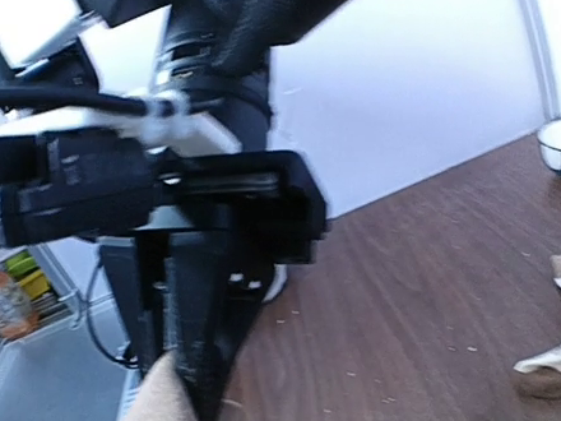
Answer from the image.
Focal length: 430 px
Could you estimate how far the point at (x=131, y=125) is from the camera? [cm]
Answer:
Maybe 10 cm.
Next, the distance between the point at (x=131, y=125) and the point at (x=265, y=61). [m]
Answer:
Just about 0.10 m.
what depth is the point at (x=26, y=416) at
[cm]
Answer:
Estimated at 54 cm.
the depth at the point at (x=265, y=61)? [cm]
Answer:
18 cm.
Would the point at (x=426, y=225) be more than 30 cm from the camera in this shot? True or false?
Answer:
True.
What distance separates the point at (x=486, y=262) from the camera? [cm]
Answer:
Depth: 48 cm.
